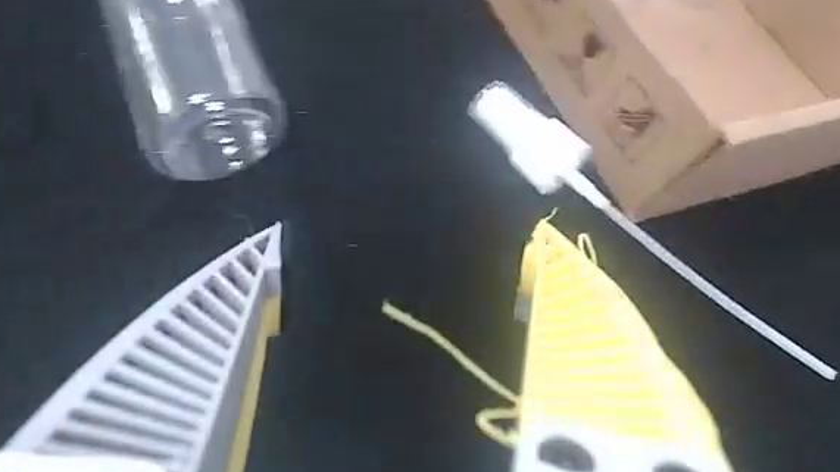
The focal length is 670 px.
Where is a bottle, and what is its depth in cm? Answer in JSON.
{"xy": [206, 105], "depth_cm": 19.3}
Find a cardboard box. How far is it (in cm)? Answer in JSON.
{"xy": [723, 130], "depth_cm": 20.3}
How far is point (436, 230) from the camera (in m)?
0.224
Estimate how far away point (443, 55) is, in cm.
27.7
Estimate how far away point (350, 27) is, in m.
0.275
